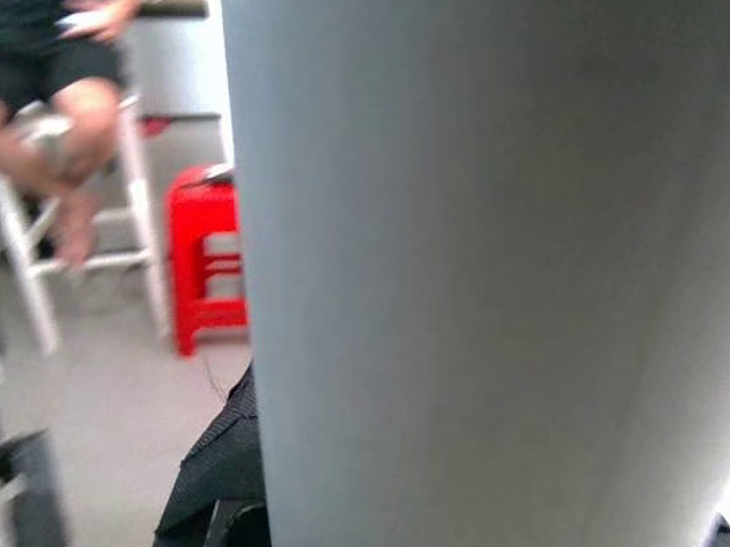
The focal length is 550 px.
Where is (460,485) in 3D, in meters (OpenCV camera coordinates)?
(0.009, 0.021, 0.053)

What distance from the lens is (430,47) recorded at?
3.9 cm

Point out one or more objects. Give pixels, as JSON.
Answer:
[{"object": "white chair", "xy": [120, 259]}, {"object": "red stool", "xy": [208, 266]}, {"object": "person", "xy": [33, 37]}]

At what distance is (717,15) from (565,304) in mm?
23

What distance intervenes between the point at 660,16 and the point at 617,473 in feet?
0.130

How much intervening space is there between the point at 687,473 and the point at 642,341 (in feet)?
0.061

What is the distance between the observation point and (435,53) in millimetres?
39

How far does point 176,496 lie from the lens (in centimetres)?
6.7

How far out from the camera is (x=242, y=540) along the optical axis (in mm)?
62

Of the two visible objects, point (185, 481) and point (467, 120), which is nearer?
point (467, 120)

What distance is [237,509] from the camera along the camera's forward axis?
0.205 ft

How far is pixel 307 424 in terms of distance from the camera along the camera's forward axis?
0.187 ft

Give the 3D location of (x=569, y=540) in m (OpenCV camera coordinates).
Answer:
(0.021, 0.028, 0.056)

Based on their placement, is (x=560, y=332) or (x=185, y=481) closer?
(x=560, y=332)

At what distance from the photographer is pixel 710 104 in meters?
0.040

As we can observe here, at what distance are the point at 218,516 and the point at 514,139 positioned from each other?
5.1 cm

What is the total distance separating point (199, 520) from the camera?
6.2cm
